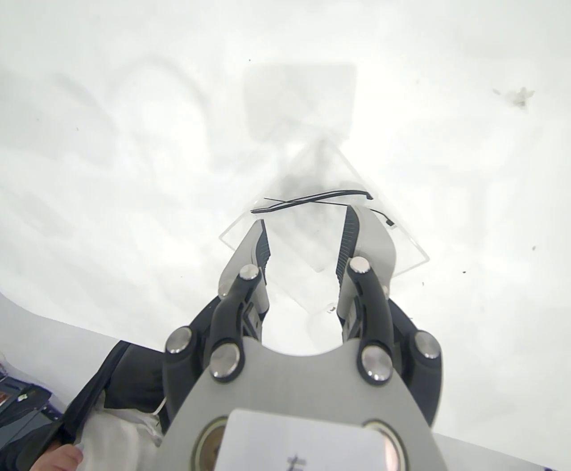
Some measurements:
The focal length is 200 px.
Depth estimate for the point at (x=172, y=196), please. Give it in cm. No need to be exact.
17 cm

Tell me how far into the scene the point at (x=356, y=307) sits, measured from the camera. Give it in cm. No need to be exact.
7 cm

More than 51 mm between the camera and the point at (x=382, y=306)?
yep

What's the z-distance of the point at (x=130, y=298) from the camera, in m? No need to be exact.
0.25 m

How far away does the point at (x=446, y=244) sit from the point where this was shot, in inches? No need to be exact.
6 in

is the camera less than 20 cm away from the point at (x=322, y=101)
yep

